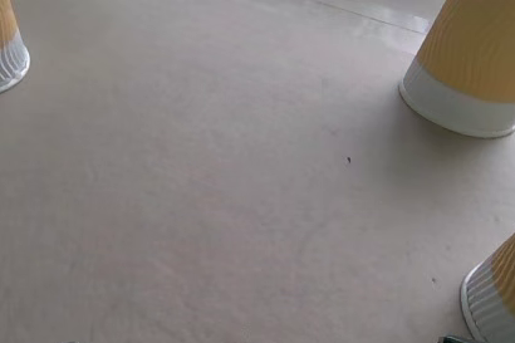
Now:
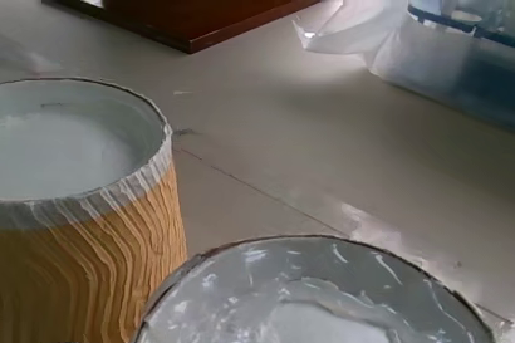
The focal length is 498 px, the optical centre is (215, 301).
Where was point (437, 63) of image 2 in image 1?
out of view
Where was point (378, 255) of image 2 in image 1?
out of view
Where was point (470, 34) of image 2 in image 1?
out of view
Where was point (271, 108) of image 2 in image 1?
out of view
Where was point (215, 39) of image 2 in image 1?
out of view
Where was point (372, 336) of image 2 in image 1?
out of view
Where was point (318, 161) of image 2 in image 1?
out of view
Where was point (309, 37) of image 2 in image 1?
out of view
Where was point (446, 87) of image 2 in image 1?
out of view
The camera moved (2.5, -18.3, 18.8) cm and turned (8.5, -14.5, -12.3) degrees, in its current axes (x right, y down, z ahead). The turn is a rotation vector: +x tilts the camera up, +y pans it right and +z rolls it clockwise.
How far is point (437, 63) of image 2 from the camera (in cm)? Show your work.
In image 1: out of view, so can't triangulate
Depth ≈ 29.6 cm
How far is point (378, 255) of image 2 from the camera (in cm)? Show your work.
In image 1: out of view, so can't triangulate
Depth ≈ 7.6 cm
